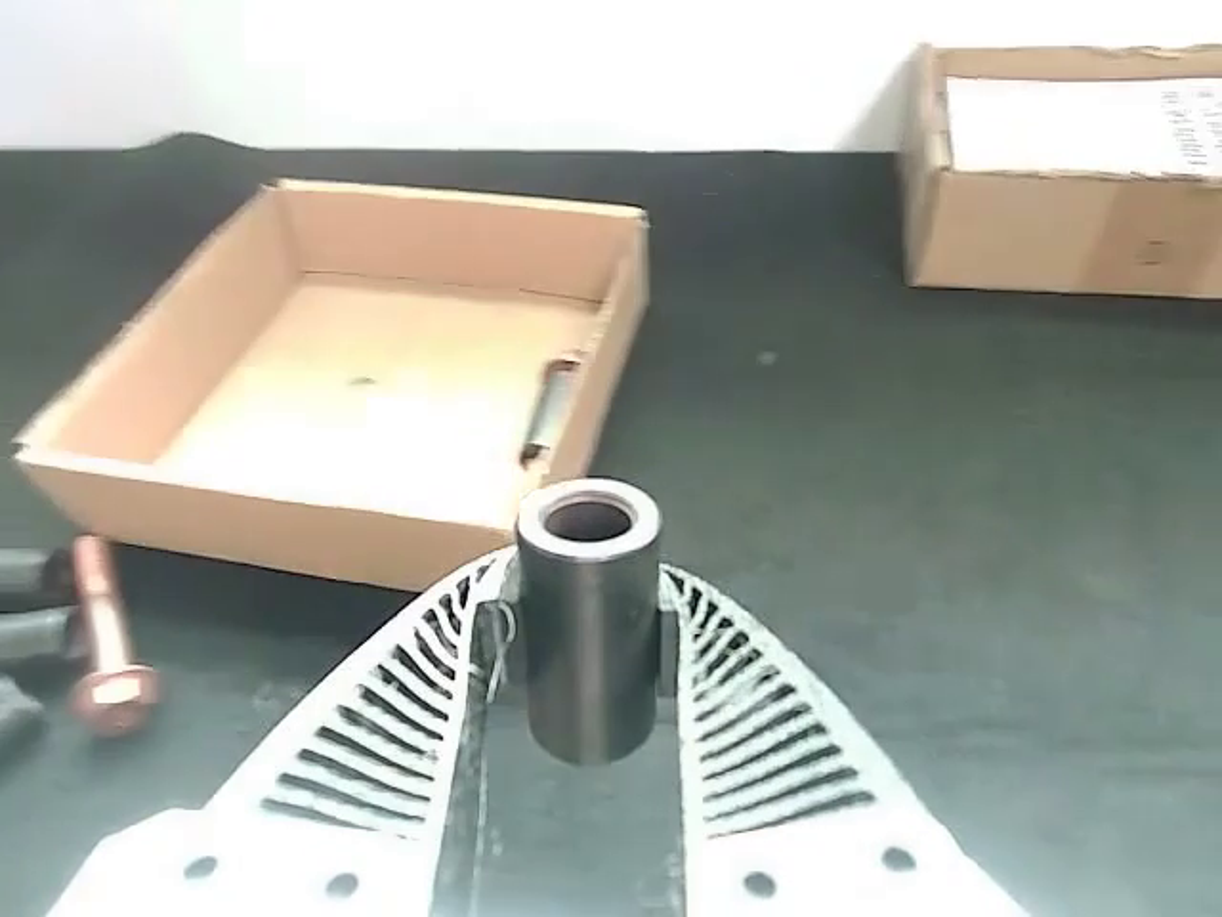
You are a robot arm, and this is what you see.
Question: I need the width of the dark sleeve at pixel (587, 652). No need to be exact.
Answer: 2 centimetres

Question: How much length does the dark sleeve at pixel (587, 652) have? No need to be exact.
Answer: 4 centimetres

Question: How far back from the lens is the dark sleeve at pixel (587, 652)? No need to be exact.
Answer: 11 centimetres

